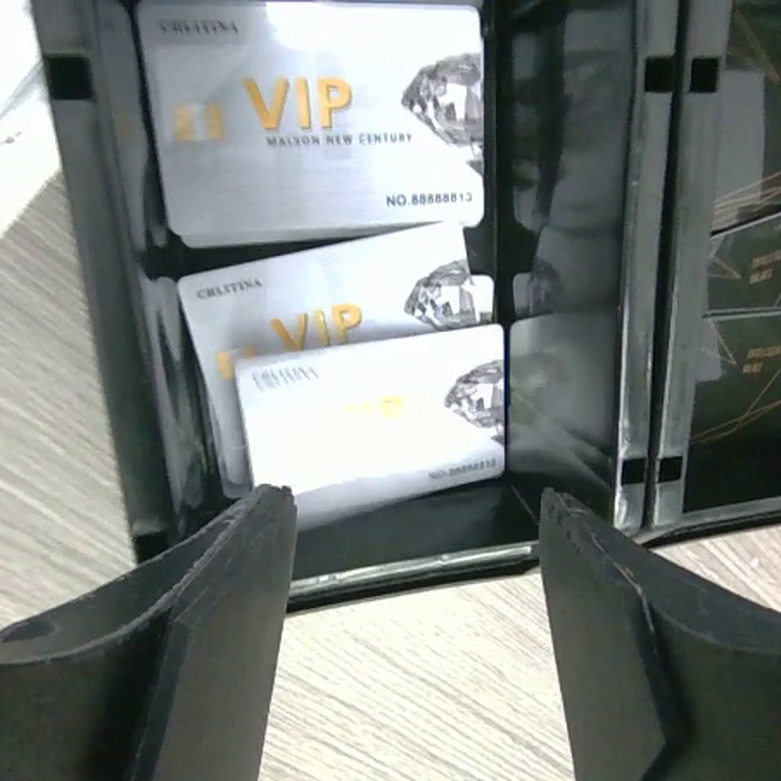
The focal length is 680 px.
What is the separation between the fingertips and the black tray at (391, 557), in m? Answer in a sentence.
The black tray at (391, 557) is 0.055 m away.
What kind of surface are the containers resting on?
They are on a pale surface with a wood-grain pattern.
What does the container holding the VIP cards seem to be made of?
Shiny plastic
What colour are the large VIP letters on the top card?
Gold
